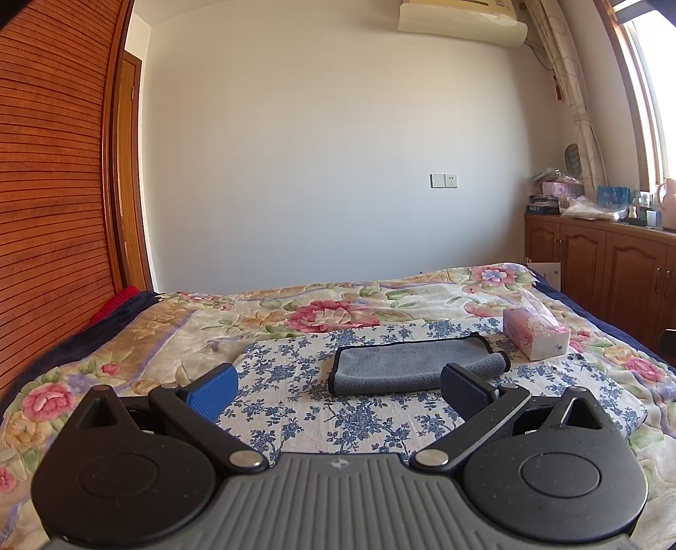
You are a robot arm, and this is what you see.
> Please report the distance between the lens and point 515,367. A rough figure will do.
That's 18 inches.
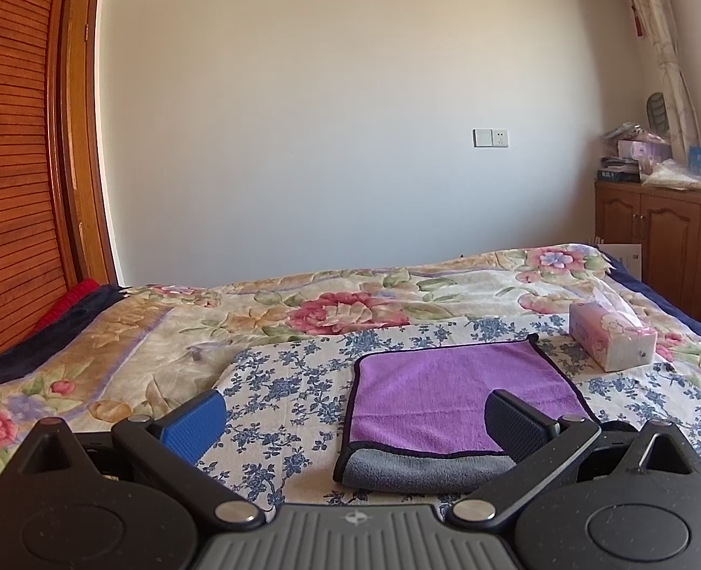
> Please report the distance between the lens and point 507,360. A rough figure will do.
That's 21 inches.
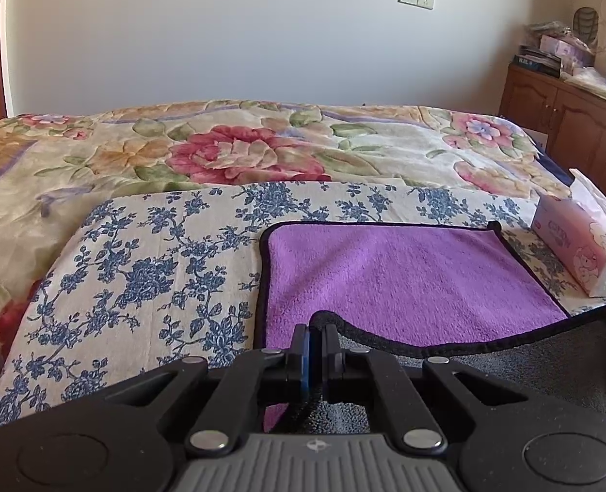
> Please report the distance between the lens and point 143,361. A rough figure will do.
That's 9 inches.
